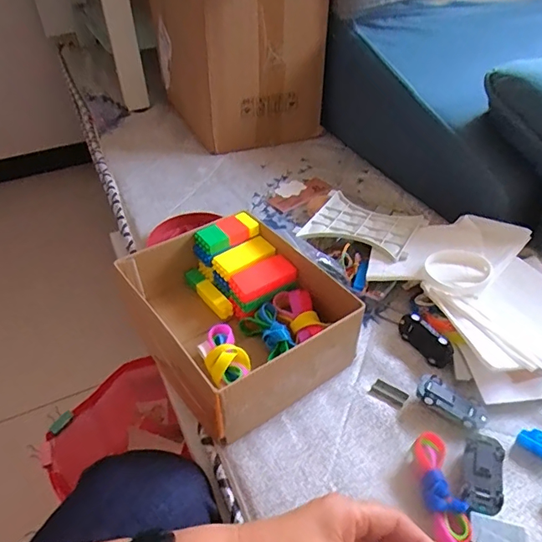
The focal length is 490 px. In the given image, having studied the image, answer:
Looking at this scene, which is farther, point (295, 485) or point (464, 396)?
point (464, 396)

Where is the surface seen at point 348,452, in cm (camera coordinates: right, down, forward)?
(6.9, 16.1, 43.3)

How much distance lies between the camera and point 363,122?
853 mm

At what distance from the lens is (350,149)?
89.9 cm

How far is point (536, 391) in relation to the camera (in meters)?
0.47

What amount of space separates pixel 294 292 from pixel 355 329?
8.5cm

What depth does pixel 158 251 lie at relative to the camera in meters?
0.55

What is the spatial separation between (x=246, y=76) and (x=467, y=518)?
0.69 m

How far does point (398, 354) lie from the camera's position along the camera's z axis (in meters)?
0.52

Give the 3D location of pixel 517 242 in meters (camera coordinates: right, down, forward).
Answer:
(0.289, -0.034, 0.573)

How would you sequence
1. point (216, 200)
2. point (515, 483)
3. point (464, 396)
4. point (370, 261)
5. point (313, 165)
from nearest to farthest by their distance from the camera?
point (515, 483) → point (464, 396) → point (370, 261) → point (216, 200) → point (313, 165)

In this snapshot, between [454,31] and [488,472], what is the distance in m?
0.72

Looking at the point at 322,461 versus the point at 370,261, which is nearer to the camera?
the point at 322,461

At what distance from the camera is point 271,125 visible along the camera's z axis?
2.901 ft

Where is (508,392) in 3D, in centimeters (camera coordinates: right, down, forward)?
(22.5, 11.5, 46.2)

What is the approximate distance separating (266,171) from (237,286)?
35.4 centimetres

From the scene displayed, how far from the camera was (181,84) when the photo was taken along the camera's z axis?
957 millimetres

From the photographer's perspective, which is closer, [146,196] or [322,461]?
[322,461]

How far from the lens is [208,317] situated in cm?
55.3

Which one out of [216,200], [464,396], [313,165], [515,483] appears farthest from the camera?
[313,165]

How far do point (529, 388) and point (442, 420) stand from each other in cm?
9.1

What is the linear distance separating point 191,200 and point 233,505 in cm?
47.6

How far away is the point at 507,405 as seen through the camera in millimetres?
456
